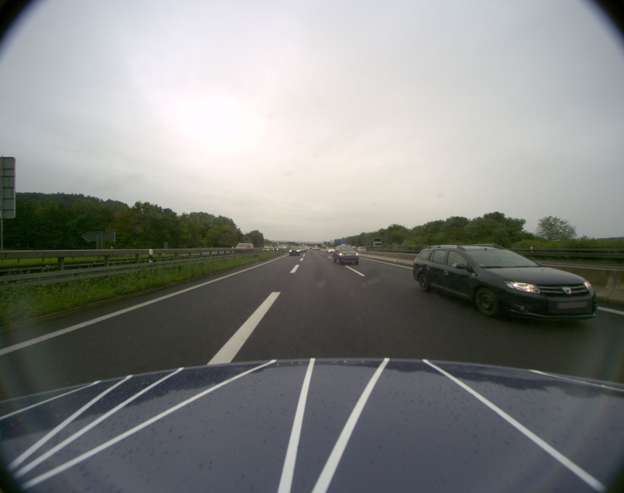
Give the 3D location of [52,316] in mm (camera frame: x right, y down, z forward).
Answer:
(-6315, 1624, 5298)

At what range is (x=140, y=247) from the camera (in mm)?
38545

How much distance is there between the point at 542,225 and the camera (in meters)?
61.8

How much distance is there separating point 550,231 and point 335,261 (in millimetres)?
73437

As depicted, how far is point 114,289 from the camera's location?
7.38 metres

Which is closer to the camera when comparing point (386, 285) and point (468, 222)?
point (386, 285)

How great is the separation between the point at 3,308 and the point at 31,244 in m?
116

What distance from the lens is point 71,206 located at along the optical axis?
7961cm

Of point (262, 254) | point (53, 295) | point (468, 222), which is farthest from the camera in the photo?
point (468, 222)

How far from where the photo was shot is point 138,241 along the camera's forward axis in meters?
37.7

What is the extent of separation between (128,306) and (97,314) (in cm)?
70

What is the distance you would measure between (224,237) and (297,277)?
64.9 metres

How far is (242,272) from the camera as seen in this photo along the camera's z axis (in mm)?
15270

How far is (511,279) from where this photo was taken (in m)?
5.12

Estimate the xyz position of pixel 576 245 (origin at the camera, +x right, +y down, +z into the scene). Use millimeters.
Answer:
(23446, -276, 19541)

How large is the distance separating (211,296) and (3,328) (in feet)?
14.1

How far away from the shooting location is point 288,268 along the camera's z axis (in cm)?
1723

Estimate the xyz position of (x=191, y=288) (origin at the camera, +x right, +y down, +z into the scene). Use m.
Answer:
(-5.30, 1.71, 9.55)

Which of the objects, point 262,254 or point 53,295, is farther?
point 262,254

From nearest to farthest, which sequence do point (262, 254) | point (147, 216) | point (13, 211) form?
point (13, 211) < point (262, 254) < point (147, 216)

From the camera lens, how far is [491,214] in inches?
2700

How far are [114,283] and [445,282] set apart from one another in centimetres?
1043

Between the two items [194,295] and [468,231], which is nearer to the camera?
[194,295]
